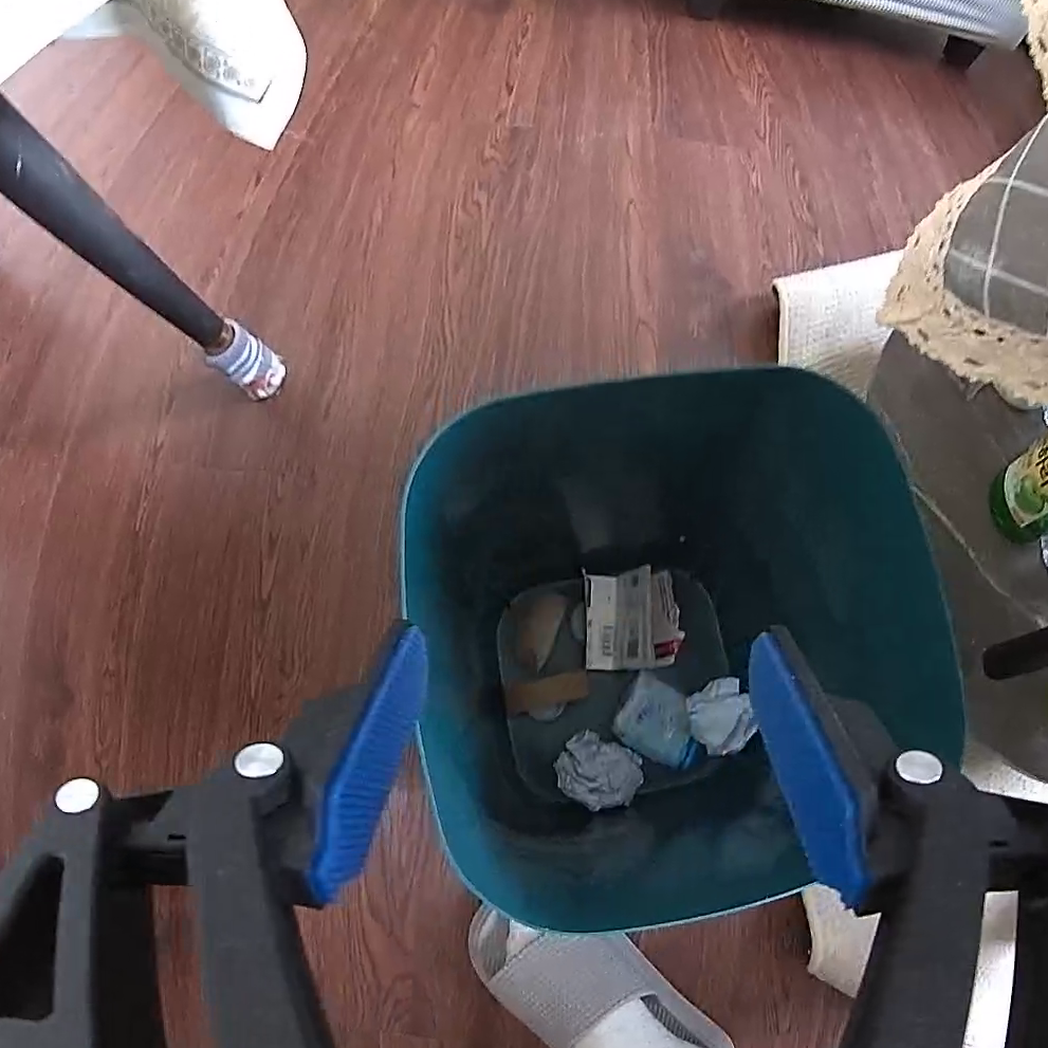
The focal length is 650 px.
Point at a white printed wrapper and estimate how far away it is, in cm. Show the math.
Location: (631, 631)
Edge pixels: (630, 570), (632, 671)
Span in the image = √((632 - 630)² + (671 - 570)²) = 101 px
Physical span ≈ 8.0 cm
Distance from the camera = focal length · physical span / span in the image = 650 · 8.0 / 101 = 51.5 cm
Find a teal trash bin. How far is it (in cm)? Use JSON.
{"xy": [853, 531], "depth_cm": 31.1}
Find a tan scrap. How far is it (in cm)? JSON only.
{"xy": [538, 626], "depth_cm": 50.2}
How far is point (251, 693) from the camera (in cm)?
47.4
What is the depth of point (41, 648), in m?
0.459
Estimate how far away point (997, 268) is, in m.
0.224
